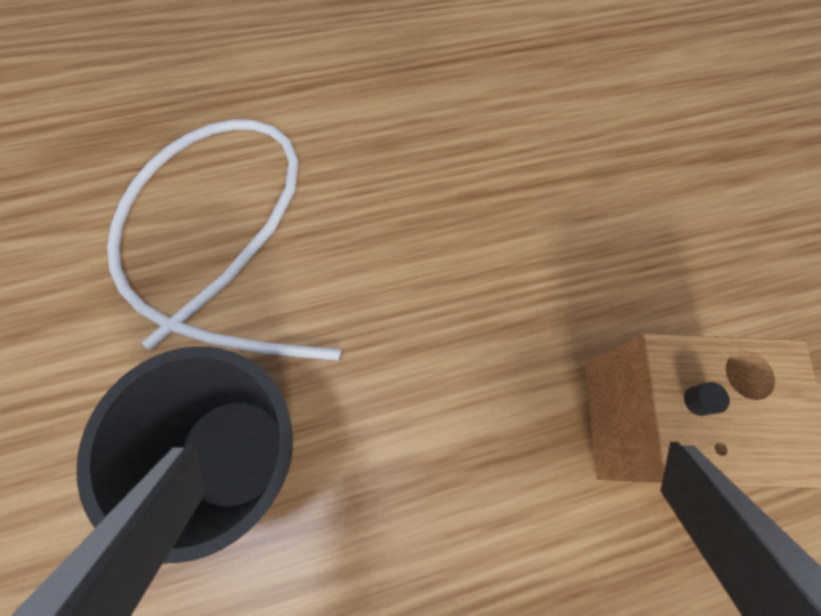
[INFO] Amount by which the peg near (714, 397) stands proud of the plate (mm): 9
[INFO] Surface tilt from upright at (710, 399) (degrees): 89
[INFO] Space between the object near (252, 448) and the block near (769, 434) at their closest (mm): 136
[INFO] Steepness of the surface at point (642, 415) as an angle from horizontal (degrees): 90
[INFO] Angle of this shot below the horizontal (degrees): 70
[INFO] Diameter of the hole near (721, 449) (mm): 5
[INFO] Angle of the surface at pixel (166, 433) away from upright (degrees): 10
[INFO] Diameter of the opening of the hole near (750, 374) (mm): 20
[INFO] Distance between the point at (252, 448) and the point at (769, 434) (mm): 215
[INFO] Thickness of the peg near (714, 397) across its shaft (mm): 12
